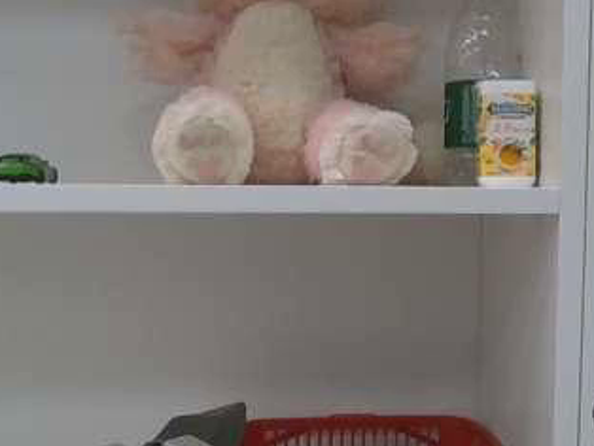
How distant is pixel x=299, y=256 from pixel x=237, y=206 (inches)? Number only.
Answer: 9.8
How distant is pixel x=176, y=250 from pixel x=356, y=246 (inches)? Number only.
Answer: 6.9
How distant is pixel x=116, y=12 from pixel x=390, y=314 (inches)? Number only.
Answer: 15.5
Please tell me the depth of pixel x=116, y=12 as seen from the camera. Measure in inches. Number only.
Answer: 28.9
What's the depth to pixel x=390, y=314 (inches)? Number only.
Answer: 29.3
